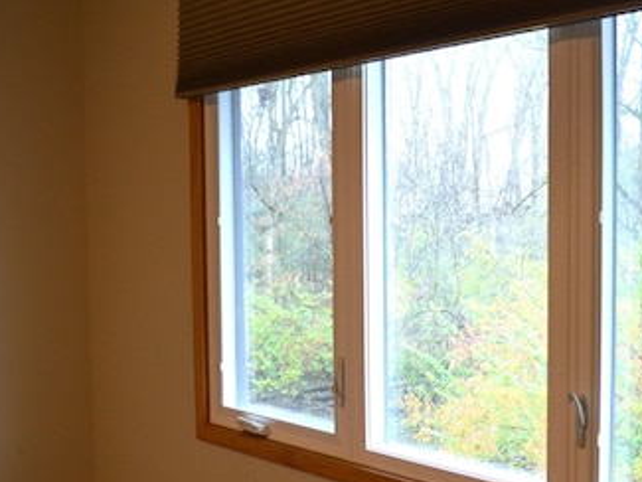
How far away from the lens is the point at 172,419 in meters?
2.97

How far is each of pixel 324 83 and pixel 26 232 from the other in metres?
1.54

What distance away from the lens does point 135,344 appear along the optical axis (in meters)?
3.18

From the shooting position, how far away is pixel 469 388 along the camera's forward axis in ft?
6.55

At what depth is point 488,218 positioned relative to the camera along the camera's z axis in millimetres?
1942

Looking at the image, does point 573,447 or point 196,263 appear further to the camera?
point 196,263

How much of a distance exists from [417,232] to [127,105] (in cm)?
152

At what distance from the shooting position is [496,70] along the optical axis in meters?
1.93

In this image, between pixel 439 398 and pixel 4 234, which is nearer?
pixel 439 398

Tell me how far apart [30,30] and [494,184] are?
86.2 inches

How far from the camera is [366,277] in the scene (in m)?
2.23

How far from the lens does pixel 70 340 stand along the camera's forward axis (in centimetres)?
337

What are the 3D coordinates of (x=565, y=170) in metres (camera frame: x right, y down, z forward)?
(0.53, -0.15, 1.74)

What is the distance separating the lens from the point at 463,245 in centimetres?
201

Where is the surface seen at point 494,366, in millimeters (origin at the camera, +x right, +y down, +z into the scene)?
(423, 305, 1925)

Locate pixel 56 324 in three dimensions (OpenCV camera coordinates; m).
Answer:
(-1.07, 0.34, 3.34)

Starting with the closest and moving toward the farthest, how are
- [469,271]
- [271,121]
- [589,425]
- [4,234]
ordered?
[589,425]
[469,271]
[271,121]
[4,234]

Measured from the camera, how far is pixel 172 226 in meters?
2.94

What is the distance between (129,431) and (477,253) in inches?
72.3

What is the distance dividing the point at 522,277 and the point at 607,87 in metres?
0.46

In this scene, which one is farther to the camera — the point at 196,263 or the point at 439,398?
the point at 196,263

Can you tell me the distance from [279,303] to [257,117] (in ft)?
1.98

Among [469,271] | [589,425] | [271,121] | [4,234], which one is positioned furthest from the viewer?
[4,234]
